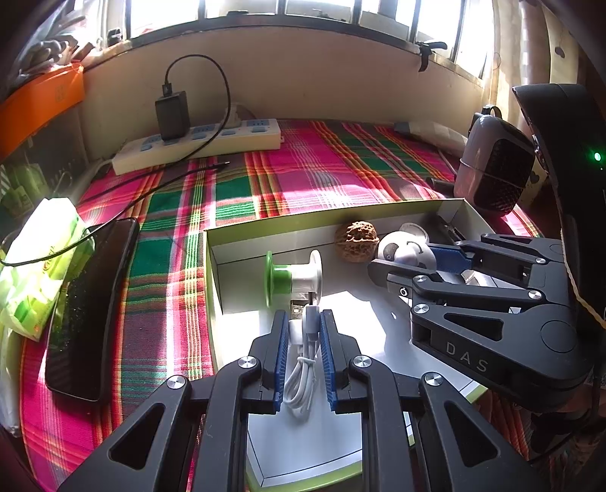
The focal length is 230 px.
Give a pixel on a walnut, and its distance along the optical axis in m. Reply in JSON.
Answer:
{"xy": [356, 240], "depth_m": 0.154}

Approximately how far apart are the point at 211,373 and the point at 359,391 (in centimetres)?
8.7

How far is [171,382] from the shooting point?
0.062 meters

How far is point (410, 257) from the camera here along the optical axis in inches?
5.60

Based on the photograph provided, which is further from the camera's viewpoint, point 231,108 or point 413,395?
point 231,108

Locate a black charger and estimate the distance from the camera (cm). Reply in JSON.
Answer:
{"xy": [172, 116], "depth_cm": 23.4}

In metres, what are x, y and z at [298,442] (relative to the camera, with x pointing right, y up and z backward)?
(-0.002, -0.095, -0.092)

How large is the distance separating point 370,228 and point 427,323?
91 mm

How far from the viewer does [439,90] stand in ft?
1.228

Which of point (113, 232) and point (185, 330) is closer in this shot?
point (185, 330)

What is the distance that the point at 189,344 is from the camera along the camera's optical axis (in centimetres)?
12.2

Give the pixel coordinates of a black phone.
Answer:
(91, 303)

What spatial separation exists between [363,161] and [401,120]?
10.53 inches

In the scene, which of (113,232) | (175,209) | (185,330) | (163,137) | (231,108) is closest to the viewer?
(185,330)

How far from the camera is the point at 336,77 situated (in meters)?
0.342

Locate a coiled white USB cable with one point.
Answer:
(303, 363)

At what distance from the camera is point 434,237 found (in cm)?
18.2

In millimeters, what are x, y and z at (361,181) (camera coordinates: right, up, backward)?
(68, 87, -254)

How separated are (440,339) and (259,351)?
2.81 inches

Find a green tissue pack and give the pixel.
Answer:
[42, 261]

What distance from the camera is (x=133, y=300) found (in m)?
0.135

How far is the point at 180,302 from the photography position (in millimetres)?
140
